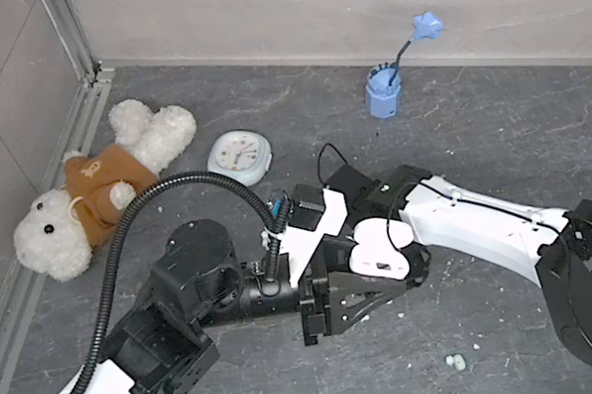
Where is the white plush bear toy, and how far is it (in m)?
(150, 140), 0.979 m
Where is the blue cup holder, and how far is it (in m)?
(384, 90), 1.094 m
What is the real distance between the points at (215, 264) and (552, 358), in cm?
56.1
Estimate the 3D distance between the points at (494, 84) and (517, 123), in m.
0.095
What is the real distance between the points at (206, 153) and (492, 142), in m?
0.500
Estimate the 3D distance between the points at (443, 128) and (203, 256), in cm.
66.7
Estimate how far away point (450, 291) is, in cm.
93.7
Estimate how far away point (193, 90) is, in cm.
119.5
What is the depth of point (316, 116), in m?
1.151
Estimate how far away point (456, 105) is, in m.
1.171
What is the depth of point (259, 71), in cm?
122.4
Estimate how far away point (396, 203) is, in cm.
68.4
